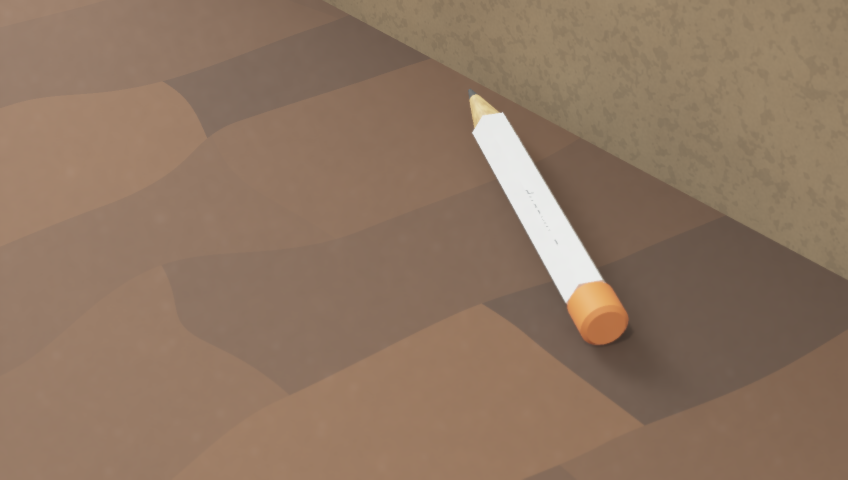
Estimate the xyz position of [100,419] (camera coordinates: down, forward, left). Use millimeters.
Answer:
(36, 285, 65)

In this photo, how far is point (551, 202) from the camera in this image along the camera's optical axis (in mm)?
327

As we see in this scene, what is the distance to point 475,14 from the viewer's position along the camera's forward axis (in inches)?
14.97

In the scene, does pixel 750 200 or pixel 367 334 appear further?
pixel 750 200

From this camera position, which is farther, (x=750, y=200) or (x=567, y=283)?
(x=750, y=200)

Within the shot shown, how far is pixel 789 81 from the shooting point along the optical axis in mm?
308

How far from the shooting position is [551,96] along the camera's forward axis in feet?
1.215

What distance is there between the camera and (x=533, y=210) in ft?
1.068

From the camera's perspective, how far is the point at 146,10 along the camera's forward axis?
0.430m

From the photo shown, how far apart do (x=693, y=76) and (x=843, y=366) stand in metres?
0.077

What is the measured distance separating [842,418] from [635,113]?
0.099 m

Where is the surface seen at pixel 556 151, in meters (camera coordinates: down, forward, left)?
(-0.023, 0.363, -0.034)

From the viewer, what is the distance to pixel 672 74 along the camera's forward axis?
33.4 centimetres

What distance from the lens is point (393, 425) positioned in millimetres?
282

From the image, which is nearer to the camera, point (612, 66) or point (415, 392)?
point (415, 392)

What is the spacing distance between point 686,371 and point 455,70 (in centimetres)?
13.5

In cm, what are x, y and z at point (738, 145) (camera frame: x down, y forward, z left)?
(-2.2, 32.7, -7.3)

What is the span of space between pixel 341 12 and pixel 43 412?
18.2 centimetres

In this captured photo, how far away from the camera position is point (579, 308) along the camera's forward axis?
298 mm

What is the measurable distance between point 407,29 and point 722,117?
113 mm
